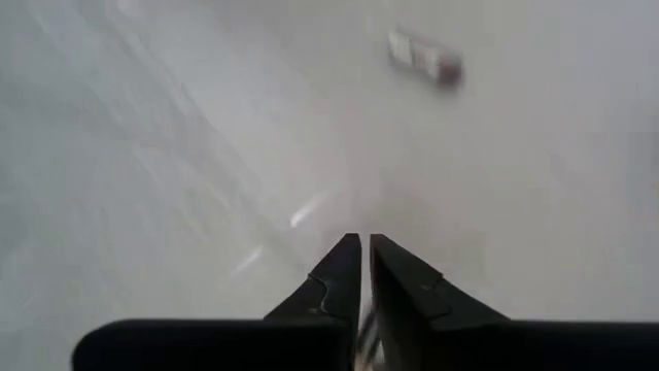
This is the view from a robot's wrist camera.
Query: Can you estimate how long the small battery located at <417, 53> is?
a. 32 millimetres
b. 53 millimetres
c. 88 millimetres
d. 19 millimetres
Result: b.
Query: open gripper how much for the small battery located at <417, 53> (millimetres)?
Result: 20 millimetres
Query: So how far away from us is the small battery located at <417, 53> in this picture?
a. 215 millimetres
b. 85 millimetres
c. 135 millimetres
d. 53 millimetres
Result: a.
